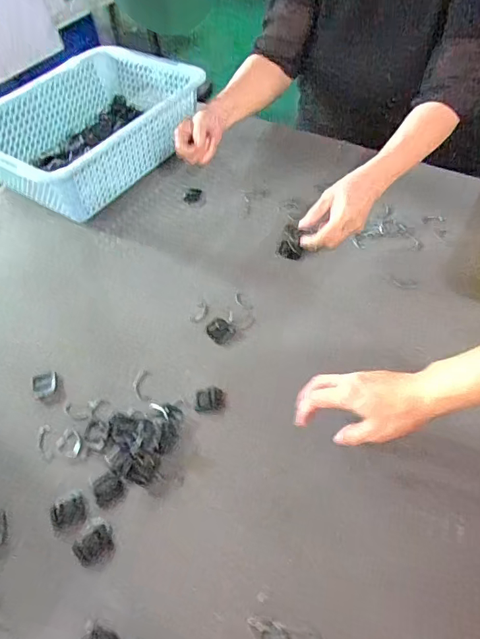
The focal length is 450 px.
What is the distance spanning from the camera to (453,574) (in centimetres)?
42.6

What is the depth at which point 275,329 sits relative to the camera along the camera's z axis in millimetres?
602

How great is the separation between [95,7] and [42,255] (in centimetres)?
207.0

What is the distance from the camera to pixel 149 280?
68.9 cm

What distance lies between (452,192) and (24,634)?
833 millimetres

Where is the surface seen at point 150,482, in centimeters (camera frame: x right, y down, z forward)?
(-9.7, 17.7, 49.1)

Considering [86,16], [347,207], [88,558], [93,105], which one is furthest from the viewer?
[86,16]

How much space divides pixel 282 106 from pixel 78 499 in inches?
40.10

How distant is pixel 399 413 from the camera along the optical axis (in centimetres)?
40.4

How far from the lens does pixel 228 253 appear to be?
70.6cm

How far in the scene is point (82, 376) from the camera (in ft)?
1.945

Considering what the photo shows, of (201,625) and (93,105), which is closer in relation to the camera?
(201,625)

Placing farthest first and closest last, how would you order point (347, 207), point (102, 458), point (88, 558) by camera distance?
point (347, 207), point (102, 458), point (88, 558)

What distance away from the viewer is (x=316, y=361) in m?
0.575

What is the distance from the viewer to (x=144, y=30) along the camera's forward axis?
2.323 metres

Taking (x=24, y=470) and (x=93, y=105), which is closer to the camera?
(x=24, y=470)

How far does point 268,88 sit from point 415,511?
865 millimetres

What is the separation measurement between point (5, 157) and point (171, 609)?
0.670m

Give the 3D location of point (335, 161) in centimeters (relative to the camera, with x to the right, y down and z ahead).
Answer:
(18.0, -29.9, 85.8)

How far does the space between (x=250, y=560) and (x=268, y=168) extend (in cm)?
65.3

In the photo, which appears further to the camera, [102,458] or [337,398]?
[102,458]

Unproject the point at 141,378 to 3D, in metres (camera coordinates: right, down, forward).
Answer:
(-0.127, 0.076, 0.584)

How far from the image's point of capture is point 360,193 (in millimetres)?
612
